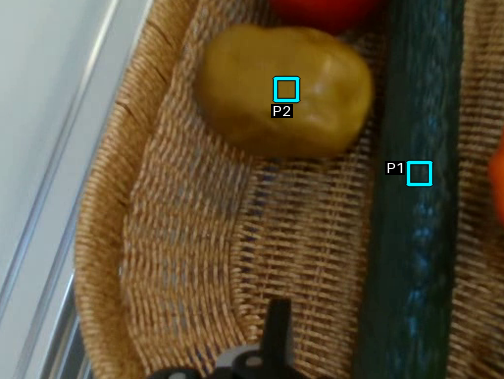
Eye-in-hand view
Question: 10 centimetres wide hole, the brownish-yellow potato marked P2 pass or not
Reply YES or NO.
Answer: YES.

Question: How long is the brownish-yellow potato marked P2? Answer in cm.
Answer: 8.9 centimetres.

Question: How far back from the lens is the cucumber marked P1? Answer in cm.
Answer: 25.4 centimetres.

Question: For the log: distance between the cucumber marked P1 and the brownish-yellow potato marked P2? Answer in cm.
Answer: 7.3 centimetres.

